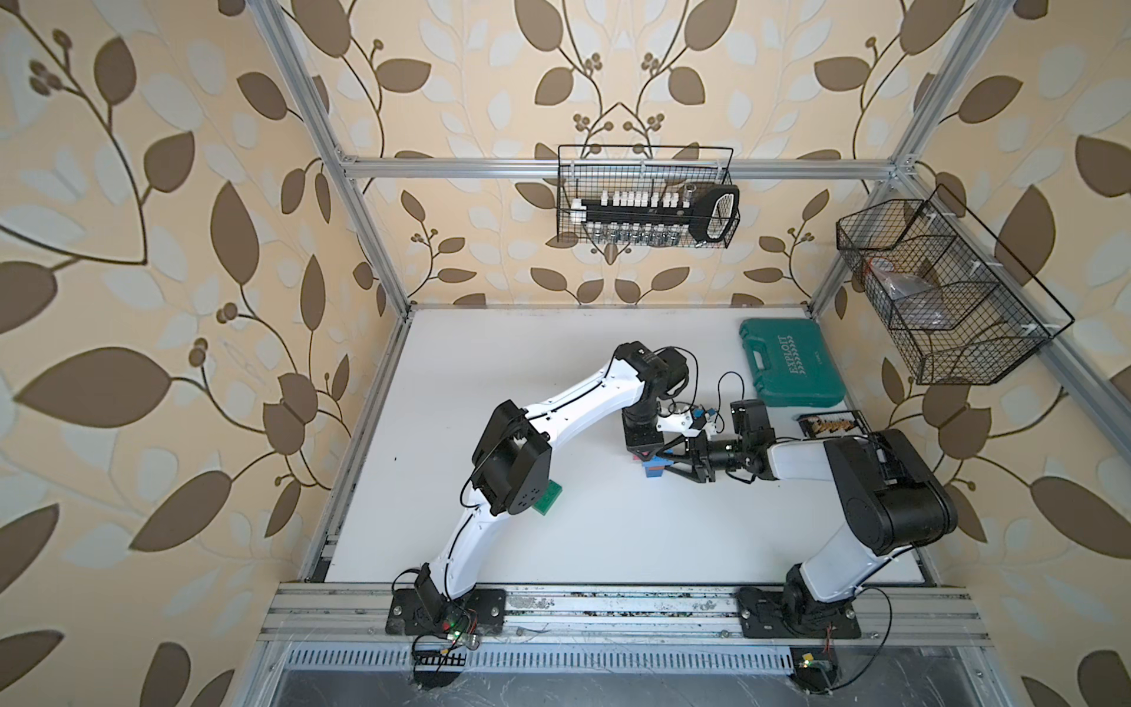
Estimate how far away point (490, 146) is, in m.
0.918
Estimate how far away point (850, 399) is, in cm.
108.6
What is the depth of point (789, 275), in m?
1.180
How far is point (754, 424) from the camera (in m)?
0.782
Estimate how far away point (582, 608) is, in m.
0.767
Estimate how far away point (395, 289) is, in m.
1.199
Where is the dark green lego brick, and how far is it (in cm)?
(552, 491), 88.2 cm
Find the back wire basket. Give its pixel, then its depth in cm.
(584, 172), 92.6 cm
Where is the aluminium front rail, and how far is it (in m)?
(288, 615), 0.765 m
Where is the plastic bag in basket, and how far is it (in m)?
(915, 301), 0.710 m
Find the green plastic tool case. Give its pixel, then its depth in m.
(792, 363), 1.036 m
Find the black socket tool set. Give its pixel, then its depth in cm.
(698, 213), 84.8 cm
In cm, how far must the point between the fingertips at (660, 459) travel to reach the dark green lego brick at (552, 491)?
23.0
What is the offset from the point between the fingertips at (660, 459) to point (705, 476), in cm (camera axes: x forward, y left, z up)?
-4.2, -7.9, -2.3
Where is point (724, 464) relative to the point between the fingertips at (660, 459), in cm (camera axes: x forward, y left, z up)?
-6.7, -10.8, 0.8
